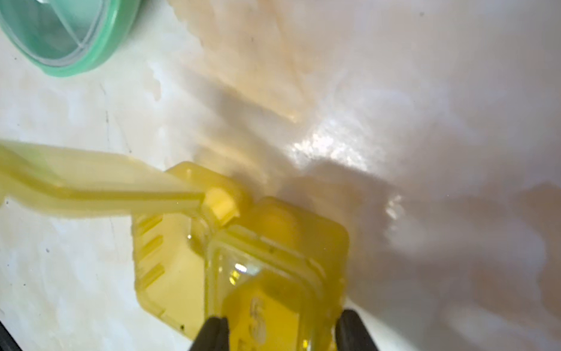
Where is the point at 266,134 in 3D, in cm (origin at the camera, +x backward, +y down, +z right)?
(-10.9, -1.1, -0.4)

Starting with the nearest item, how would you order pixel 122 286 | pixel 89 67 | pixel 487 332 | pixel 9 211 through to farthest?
pixel 487 332 < pixel 89 67 < pixel 122 286 < pixel 9 211

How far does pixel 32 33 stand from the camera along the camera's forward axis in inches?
5.06

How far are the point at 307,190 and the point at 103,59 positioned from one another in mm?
69

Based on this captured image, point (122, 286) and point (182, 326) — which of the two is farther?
point (122, 286)

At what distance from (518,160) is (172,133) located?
9.5cm

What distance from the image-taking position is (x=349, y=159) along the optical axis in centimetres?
9.8

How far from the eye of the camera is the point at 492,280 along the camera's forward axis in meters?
0.090

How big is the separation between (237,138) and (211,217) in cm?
2.2

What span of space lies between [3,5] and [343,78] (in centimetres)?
11.8

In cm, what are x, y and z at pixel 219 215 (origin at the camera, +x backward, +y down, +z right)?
(-10.9, 0.9, -1.6)

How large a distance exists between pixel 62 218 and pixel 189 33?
4.31 inches

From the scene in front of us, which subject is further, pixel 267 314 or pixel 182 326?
pixel 182 326

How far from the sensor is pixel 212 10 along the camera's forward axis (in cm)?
10.5

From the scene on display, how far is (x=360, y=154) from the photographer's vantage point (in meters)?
0.096

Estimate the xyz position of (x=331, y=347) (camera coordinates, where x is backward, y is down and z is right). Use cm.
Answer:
(-10.1, 3.7, 1.2)

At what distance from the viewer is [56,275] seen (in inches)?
7.68

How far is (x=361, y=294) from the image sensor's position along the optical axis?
0.356 feet

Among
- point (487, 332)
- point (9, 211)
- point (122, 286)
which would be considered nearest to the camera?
point (487, 332)

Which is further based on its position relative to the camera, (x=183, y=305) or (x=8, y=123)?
(x=8, y=123)

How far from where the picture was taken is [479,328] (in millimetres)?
95

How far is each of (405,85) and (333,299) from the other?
4.8cm

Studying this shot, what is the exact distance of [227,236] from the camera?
0.327ft
